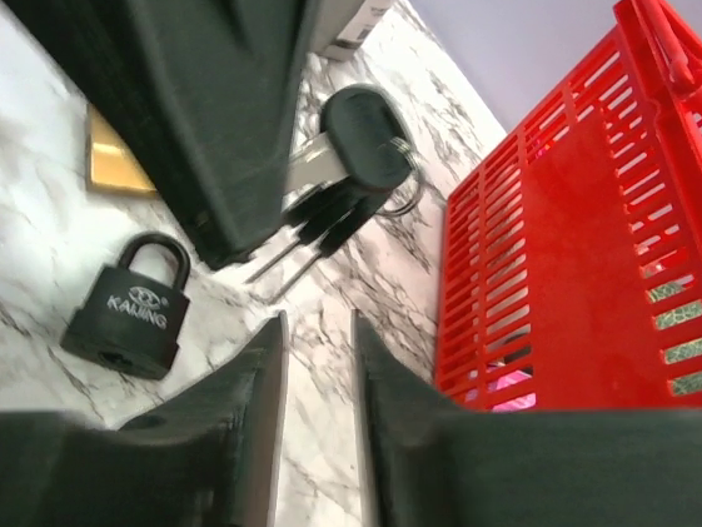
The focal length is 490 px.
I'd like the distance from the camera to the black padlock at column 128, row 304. Its depth is about 10.2 inches.
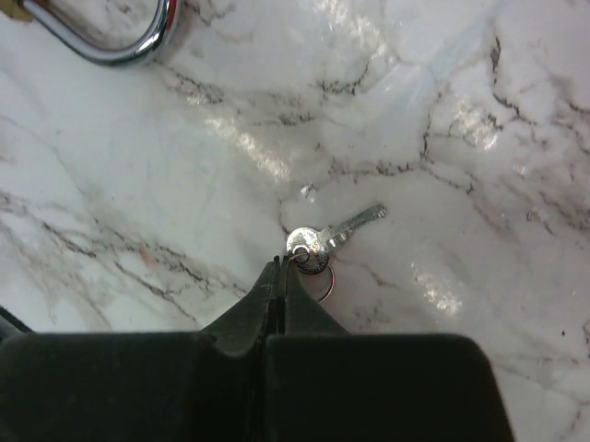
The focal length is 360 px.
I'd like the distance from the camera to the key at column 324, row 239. Its depth is about 5.8 inches.
